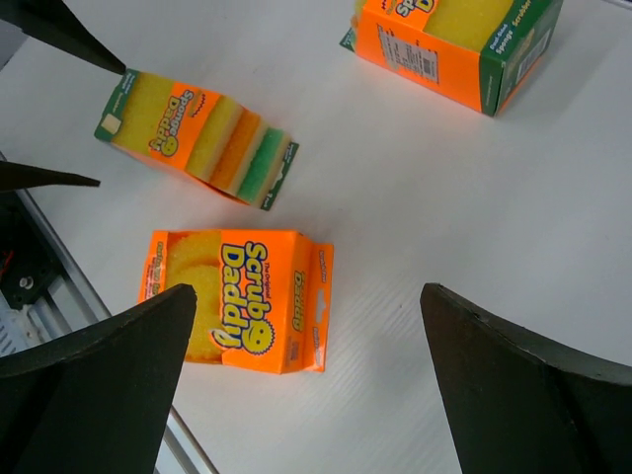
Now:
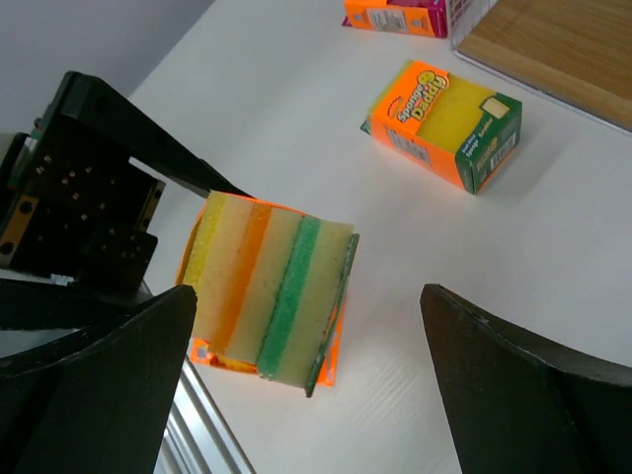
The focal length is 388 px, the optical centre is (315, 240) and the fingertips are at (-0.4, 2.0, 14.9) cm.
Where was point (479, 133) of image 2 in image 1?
[513, 22]
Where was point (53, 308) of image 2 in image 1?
out of view
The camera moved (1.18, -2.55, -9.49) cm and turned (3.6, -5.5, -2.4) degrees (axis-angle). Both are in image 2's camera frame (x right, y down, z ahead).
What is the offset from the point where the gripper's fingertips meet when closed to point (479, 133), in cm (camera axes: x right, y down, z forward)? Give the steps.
Same point in image 1: (513, 22)
Lens distortion: small
With the camera's turn undone = (513, 22) rotated by (-3.6, 5.5, 2.4) degrees = (564, 51)
Parallax in x = 564 - 479 = 85 px
Pixels from centre = 564 - 315 = 249 px
Depth = (focal length * move right - pixels from centre * move ahead) / parallax = (388 * 1.18 - 249 * (-9.49)) / 85 = (457.84 - (-2363.01)) / 85 = 2820.85 / 85 = 33.2 cm
Right of the camera = (x - centre x) * depth / focal length = (479 - 315) * 33.2 / 388 = 14.0 cm
Down from the camera = (y - centre y) * depth / focal length = (133 - 240) * 33.2 / 388 = -9.2 cm
From the fingertips = (right, down, depth) - fingertips = (14.0, -9.2, 33.2) - (-0.4, 2.0, 14.9) = (14.4, -11.2, 18.3) cm
Between the fingers? no
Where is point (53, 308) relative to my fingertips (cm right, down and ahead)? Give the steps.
Same point in image 1: out of view, so can't triangulate
Estimated depth: about 17.6 cm
Right of the camera: about -12.1 cm
Down from the camera: about 3.1 cm
From the fingertips = (right, down, depth) - fingertips = (-12.1, 3.1, 17.6) - (-0.4, 2.0, 14.9) = (-11.7, 1.1, 2.7) cm
Between the fingers? no
